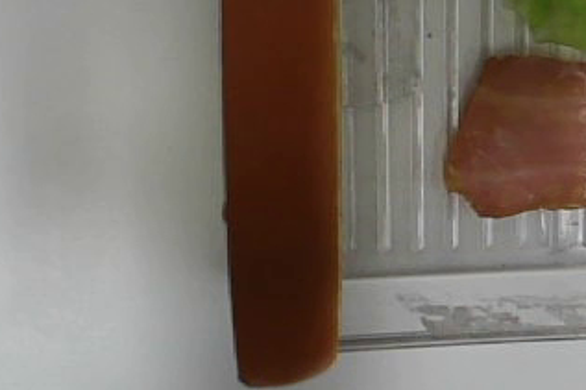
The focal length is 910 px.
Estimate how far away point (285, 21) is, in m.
0.15
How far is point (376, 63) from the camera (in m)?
0.28
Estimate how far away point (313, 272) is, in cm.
15.2
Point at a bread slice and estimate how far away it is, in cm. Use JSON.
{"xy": [281, 108], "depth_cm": 14.6}
